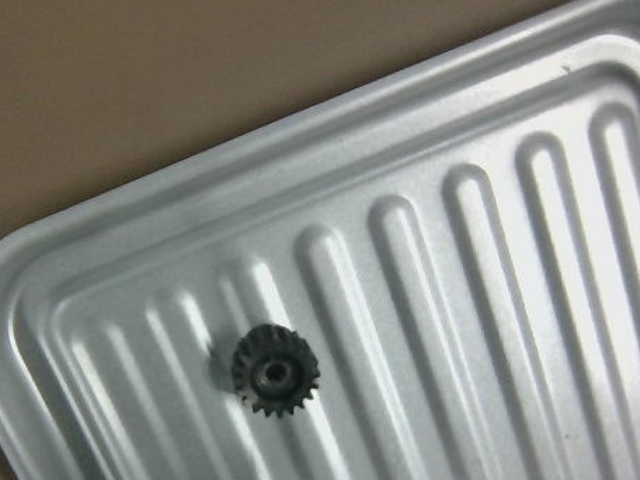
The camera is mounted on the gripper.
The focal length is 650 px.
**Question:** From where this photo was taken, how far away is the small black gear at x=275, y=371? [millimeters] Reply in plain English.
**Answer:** Measured from the camera, the small black gear at x=275, y=371 is 163 millimeters away.

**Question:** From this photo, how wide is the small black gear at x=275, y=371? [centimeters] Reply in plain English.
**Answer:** The real-world width of the small black gear at x=275, y=371 is close to 2.1 centimeters.

